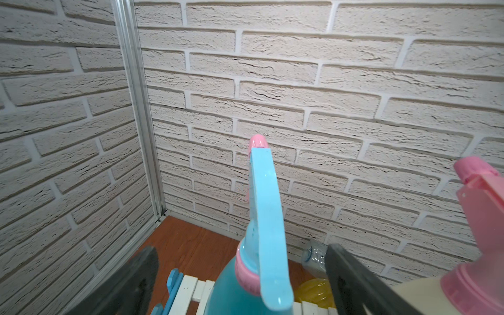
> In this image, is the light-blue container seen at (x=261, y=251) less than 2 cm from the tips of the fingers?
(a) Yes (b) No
b
